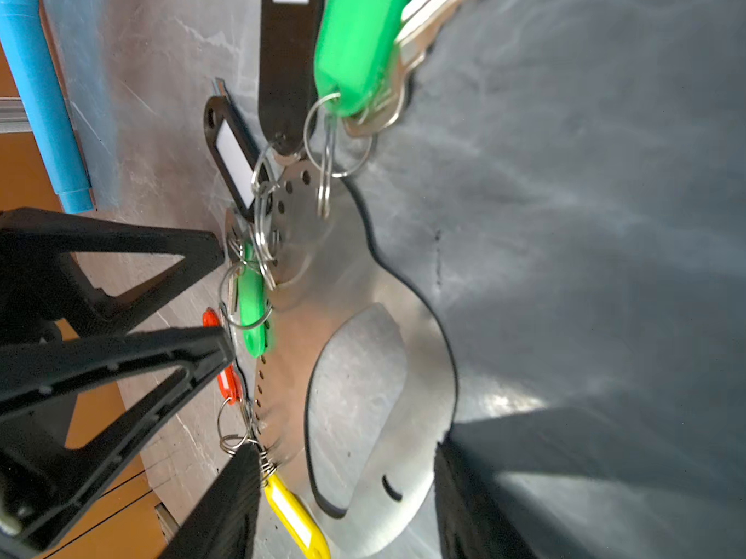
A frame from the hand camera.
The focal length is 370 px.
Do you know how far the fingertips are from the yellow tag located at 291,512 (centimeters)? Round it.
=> The fingertips are 11 cm from the yellow tag located at 291,512.
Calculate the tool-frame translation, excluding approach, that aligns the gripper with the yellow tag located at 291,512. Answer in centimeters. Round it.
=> In the tool frame, pointing the fingers straight at the yellow tag located at 291,512 calls for a shift of 2 cm to the left and 10 cm down.
